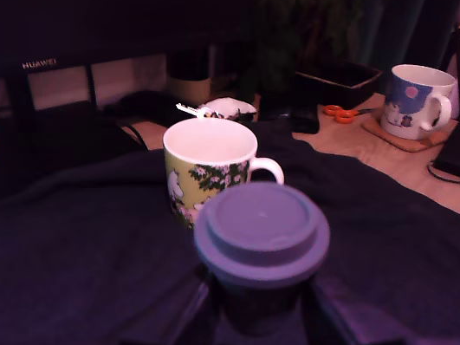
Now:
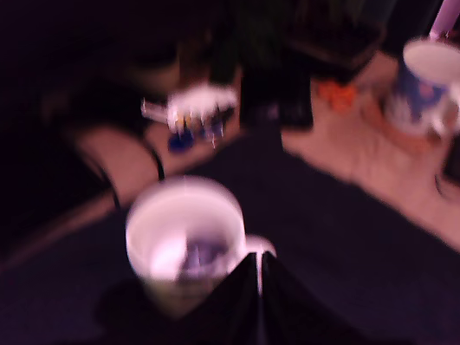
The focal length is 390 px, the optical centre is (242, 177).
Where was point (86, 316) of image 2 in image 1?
[120, 217]
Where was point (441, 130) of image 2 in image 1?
[428, 129]
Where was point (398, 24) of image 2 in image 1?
hidden
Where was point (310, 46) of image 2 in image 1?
[317, 76]
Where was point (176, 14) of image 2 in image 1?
[212, 22]
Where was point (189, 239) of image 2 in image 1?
hidden
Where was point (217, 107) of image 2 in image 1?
[239, 110]
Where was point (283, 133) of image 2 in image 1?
[294, 133]
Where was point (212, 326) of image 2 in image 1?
on the gripper
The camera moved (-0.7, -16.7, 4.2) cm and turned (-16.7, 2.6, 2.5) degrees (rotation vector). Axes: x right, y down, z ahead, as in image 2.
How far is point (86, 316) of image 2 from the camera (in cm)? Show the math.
Same point in image 1: (120, 217)
Lens distortion: small
Without the rotation = (120, 217) rotated by (16.7, -2.6, -2.5) degrees = (98, 108)
Parallax in y = 108 - 316 = -208 px
Pixels from centre = 108 - 177 = -69 px
Depth = (focal length * move down - pixels from centre * move ahead) / parallax = (390 * (-16.7) - (-69) * 4.2) / (-208) = (-6513 - (-289.8)) / (-208) = -6223.2 / (-208) = 29.9 cm
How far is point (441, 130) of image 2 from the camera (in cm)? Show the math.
Same point in image 1: (428, 129)
Lens distortion: small
Without the rotation = (428, 129) rotated by (16.7, -2.6, -2.5) degrees = (417, 0)
Parallax in y = 0 - 130 = -130 px
Pixels from centre = 0 - 177 = -177 px
Depth = (focal length * move down - pixels from centre * move ahead) / parallax = (390 * (-16.7) - (-177) * 4.2) / (-130) = (-6513 - (-743.4)) / (-130) = -5769.6 / (-130) = 44.4 cm
